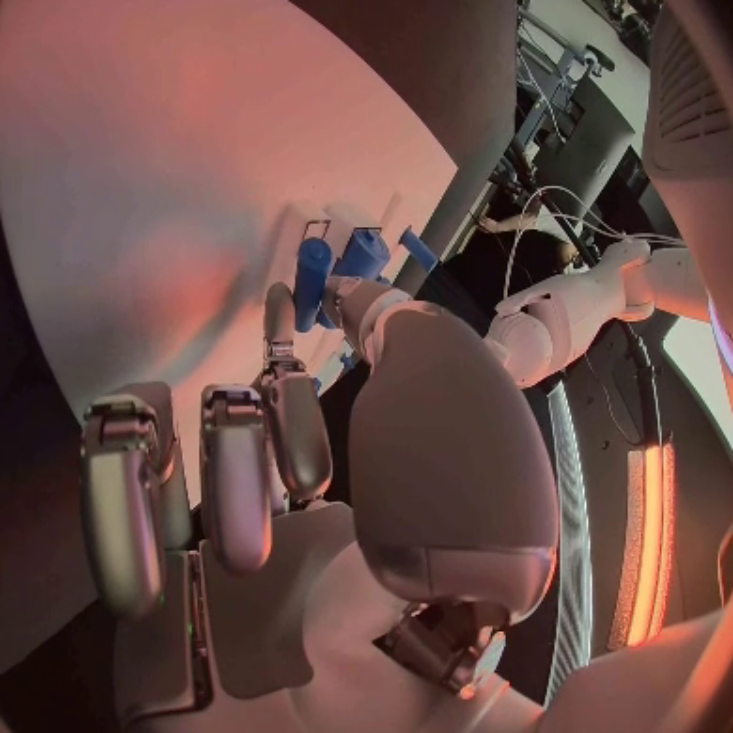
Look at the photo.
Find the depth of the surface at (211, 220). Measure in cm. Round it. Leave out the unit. 8
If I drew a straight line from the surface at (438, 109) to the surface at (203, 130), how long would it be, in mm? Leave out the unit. 187
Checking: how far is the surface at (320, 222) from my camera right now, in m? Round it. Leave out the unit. 0.12
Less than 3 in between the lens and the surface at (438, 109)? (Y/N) N
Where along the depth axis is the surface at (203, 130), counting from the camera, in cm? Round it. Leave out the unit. 5
